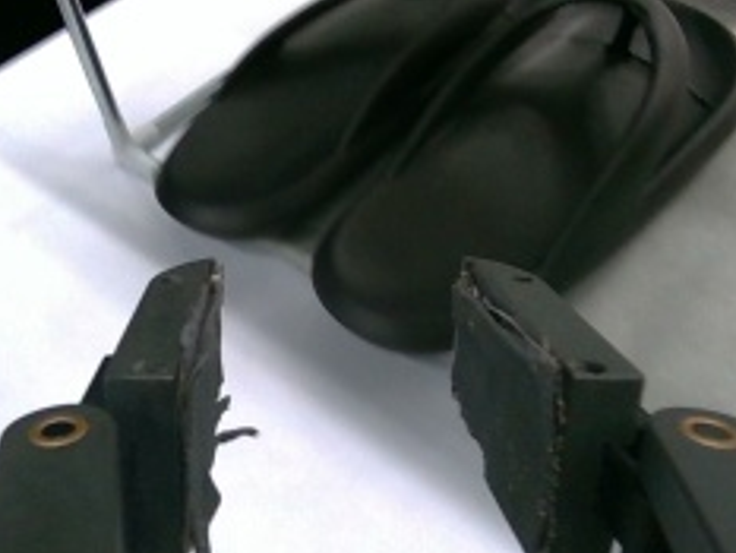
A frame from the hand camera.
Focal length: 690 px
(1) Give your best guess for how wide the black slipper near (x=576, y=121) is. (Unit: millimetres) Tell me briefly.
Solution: About 100 mm, judging by the image.
